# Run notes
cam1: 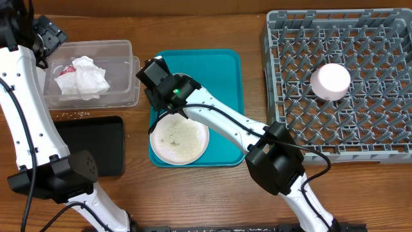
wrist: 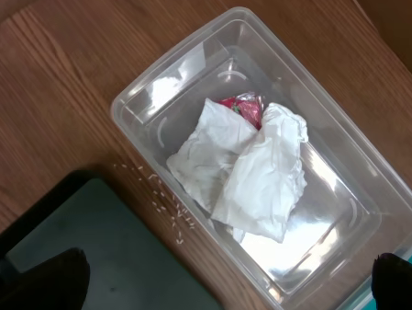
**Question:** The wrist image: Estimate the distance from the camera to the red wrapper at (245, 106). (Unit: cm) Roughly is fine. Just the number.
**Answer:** 39

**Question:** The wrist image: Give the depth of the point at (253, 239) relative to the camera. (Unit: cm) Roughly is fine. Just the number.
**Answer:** 38

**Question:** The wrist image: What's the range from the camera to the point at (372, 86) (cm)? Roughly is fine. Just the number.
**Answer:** 41

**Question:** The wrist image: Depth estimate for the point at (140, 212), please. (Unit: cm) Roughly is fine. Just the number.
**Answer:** 39

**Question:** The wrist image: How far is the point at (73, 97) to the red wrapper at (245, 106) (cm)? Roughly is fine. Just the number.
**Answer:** 23

